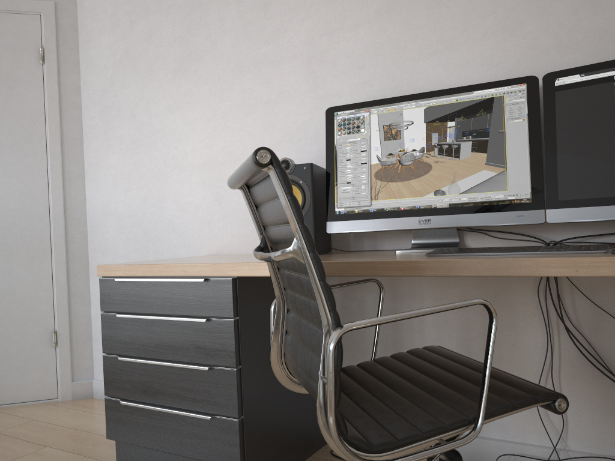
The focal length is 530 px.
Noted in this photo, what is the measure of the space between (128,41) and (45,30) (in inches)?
20.7

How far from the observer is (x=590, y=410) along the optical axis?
1673 mm

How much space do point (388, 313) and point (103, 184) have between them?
5.55 feet

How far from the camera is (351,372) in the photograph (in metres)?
1.45

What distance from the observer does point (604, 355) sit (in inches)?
65.0

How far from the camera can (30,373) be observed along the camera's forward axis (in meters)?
2.80

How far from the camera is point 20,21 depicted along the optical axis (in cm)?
281

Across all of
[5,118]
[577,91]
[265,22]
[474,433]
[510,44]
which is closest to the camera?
[474,433]

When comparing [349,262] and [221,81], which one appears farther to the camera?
[221,81]

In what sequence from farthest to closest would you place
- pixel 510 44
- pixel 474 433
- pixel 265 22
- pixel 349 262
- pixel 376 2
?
pixel 265 22 → pixel 376 2 → pixel 510 44 → pixel 349 262 → pixel 474 433

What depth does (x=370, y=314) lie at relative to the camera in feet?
6.71

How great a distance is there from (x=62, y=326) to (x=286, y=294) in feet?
6.33

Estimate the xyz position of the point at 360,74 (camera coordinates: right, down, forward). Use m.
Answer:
(0.20, -0.60, 2.05)

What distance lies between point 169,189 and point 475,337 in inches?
61.0

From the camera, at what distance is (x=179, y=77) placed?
8.27ft

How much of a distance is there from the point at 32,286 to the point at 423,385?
91.3 inches

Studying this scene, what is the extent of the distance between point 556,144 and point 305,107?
0.98 metres

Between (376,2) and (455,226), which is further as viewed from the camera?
(376,2)

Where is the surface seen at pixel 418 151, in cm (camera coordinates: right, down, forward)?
(37, -26, 178)

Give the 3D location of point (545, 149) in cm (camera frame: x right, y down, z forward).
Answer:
(72, -25, 161)

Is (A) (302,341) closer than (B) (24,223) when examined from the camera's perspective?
Yes

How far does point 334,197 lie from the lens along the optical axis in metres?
1.90

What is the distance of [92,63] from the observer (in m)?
2.83
